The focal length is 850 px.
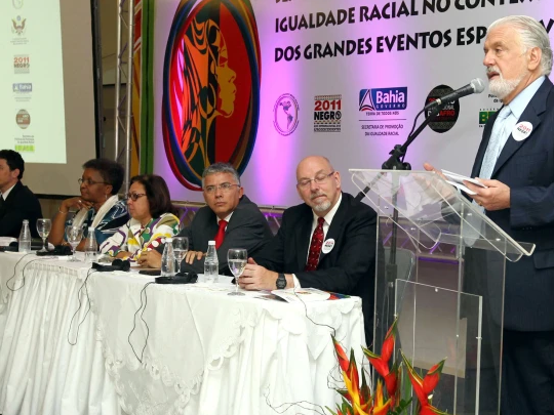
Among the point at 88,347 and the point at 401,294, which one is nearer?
the point at 401,294

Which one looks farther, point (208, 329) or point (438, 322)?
point (208, 329)

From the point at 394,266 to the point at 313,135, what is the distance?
132 inches

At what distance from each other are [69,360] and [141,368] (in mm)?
545

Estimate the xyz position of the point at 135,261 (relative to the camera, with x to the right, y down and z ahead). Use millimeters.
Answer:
(-662, 256, 4011)

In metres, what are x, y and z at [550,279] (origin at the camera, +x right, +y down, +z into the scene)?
(0.77, 0.20, 2.36)

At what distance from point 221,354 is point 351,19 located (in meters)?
3.07

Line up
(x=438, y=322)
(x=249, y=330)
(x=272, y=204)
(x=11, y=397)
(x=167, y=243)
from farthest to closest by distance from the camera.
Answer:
(x=272, y=204), (x=11, y=397), (x=167, y=243), (x=249, y=330), (x=438, y=322)

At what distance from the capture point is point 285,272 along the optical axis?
3711mm

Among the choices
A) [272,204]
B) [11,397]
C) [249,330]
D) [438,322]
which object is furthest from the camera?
[272,204]

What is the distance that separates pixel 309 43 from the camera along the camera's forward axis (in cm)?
571

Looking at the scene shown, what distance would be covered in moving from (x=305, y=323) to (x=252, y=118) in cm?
344

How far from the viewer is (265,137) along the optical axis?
6021 millimetres

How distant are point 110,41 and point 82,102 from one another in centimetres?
164

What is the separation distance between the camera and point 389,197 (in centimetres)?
231

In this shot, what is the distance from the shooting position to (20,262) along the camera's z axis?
13.7 ft

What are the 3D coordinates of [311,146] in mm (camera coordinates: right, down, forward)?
(231, -412, 5672)

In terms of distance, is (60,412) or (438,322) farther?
(60,412)

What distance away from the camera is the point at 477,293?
6.73 feet

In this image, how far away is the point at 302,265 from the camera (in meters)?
3.61

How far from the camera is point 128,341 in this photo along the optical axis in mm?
3421

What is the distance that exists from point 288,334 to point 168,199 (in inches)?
75.7

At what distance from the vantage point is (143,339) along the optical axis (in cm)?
335
